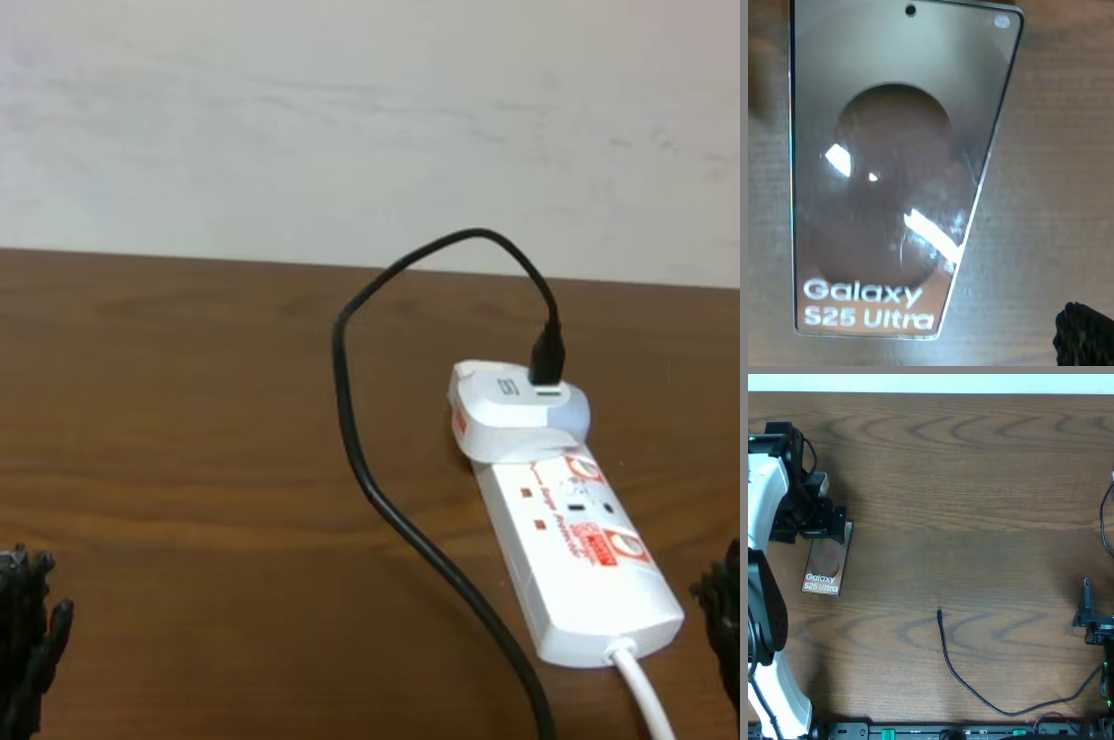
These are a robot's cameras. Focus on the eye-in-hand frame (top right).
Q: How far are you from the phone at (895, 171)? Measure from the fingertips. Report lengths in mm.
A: 66 mm.
